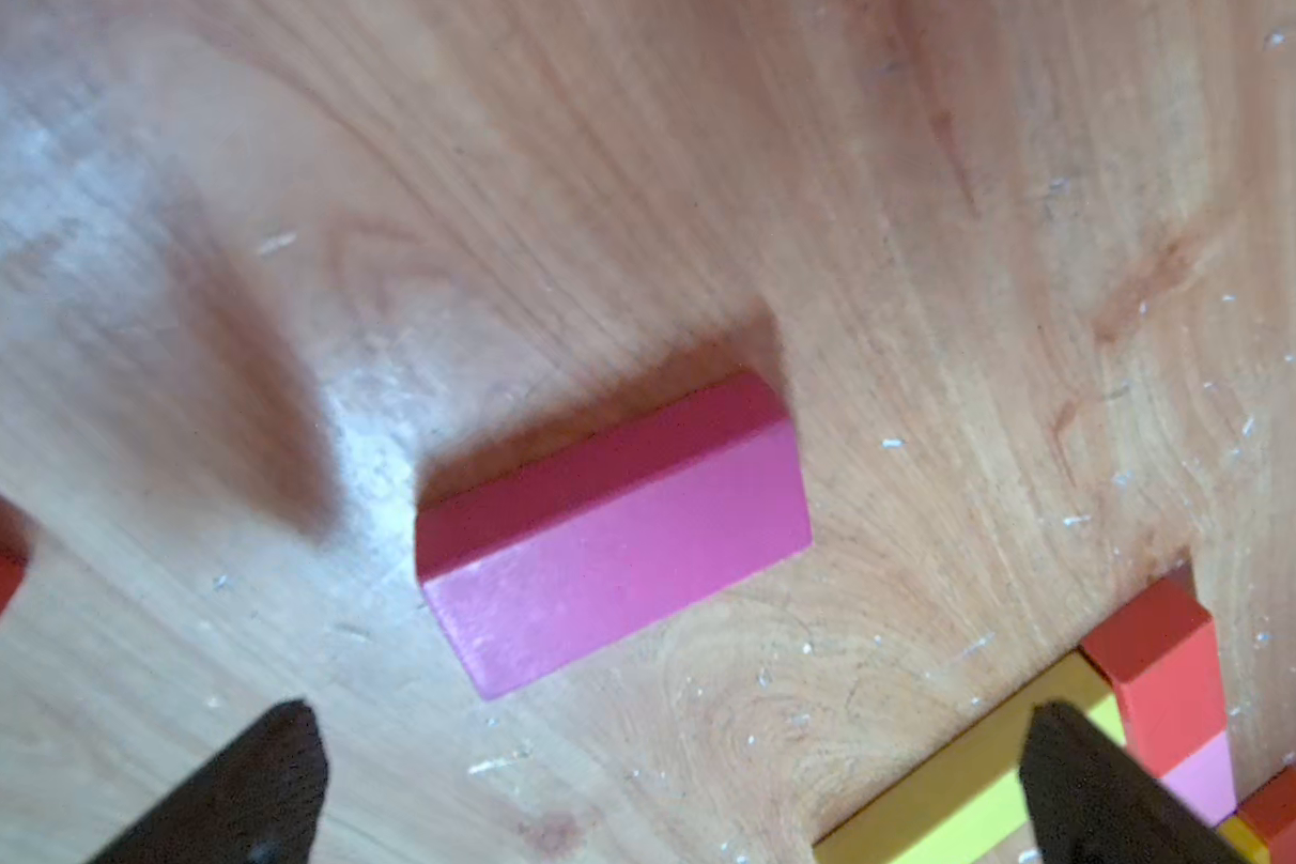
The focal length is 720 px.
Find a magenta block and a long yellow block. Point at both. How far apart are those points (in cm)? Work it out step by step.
Magenta block: pixel (560, 557), depth ≈ 10.8 cm
Long yellow block: pixel (930, 824), depth ≈ 18.7 cm
Gap in the image plane ≈ 12.2 cm
Depth gap = 18.7 − 10.8 = 7.9 cm
Total distance = √(gap in the image plane² + depth gap²) = √(12.2² + 7.9²) = 14.5 cm
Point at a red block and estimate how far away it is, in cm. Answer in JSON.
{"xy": [1152, 647], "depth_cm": 18.9}
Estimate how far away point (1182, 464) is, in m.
0.178
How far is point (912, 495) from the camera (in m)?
0.149
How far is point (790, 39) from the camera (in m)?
0.102
